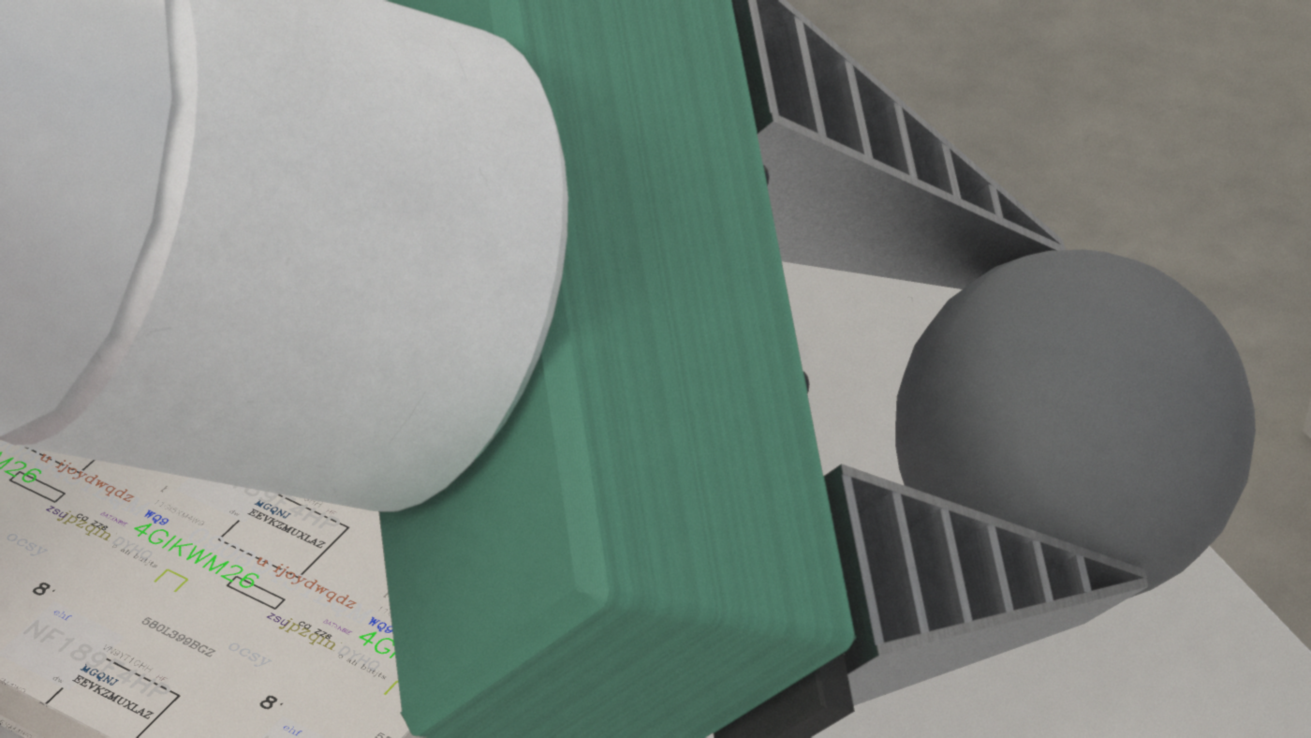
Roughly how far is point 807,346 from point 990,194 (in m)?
0.396

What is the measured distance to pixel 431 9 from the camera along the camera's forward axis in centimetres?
42.3

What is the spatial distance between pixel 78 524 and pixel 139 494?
0.061ft

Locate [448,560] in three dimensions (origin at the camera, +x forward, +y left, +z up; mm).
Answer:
(393, 27, -25)

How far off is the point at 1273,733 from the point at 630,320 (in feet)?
1.372

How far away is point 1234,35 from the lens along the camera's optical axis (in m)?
2.596

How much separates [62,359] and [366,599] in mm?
416

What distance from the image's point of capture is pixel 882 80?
8.281ft

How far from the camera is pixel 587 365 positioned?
0.385m

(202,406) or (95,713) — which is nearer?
(202,406)

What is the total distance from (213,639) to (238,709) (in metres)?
0.025

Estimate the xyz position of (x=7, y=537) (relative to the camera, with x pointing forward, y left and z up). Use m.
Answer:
(0.776, 0.167, -0.043)

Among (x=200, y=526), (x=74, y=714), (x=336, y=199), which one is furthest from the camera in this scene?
(x=200, y=526)

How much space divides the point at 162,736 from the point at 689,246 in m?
0.358

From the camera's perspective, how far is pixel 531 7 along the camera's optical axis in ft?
1.348

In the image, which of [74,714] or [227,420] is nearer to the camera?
[227,420]

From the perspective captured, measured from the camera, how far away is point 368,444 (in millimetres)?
379

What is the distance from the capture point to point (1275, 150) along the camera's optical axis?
2471mm

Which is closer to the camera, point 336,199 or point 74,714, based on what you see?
point 336,199

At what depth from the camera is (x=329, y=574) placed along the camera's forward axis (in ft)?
2.528

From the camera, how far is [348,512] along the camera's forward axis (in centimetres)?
78.8

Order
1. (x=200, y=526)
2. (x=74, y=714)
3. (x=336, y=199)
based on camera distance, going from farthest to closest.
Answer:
(x=200, y=526) → (x=74, y=714) → (x=336, y=199)

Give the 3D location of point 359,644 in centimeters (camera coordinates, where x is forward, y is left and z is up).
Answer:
(75.2, 7.4, -6.9)
